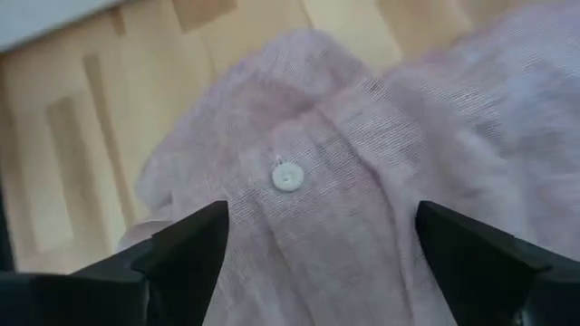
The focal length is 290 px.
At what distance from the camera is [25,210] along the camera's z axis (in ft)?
0.750

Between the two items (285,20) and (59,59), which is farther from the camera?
(59,59)

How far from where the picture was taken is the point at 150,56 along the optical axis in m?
0.223

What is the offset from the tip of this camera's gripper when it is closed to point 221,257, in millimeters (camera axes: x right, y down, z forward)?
(-34, 13, -11)

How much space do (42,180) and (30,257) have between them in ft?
0.194

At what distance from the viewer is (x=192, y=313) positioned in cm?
7.7

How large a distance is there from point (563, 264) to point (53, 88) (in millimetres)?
322

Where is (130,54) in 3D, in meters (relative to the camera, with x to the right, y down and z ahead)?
(-0.127, -0.085, 0.227)

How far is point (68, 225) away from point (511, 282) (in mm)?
268

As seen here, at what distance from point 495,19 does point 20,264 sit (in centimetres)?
36.1

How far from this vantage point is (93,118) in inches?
8.93

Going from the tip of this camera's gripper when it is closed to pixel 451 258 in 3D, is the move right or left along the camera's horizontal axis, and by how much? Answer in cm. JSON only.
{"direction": "right", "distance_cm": 3.5}

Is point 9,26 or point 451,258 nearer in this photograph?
point 451,258

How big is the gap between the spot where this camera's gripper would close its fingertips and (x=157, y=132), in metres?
0.157

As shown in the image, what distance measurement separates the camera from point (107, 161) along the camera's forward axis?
0.219 meters

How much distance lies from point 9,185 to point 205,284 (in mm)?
254

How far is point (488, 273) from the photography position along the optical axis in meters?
0.071

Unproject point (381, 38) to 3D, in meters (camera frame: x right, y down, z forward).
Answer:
(0.057, -0.080, 0.187)

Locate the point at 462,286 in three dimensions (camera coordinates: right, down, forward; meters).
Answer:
(0.047, 0.034, 0.081)

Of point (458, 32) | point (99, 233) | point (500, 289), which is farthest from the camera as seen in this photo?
point (99, 233)

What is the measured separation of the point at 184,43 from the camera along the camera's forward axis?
0.218m

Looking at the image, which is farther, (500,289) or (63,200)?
(63,200)

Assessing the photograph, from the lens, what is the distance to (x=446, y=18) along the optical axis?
0.180 meters

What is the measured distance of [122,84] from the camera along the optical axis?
0.225m

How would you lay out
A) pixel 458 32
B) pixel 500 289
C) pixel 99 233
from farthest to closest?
pixel 99 233 > pixel 458 32 > pixel 500 289

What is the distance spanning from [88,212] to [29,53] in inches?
6.04

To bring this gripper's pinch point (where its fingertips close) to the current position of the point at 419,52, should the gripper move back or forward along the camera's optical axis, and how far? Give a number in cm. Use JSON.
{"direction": "forward", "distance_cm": 7.2}
